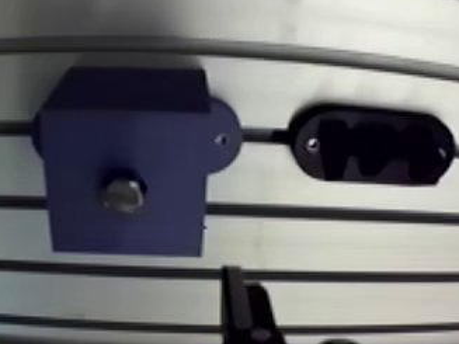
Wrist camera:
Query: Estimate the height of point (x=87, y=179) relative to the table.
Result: 2.7 in.
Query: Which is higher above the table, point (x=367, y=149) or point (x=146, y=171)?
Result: Point (x=146, y=171).
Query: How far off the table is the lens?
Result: 11.2 in.
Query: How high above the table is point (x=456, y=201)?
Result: 0.0 in.
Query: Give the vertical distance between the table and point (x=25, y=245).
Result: 0.0 in.
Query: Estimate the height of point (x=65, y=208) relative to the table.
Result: 2.8 in.
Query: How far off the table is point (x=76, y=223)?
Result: 2.8 in.
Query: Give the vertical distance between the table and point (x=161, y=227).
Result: 2.7 in.
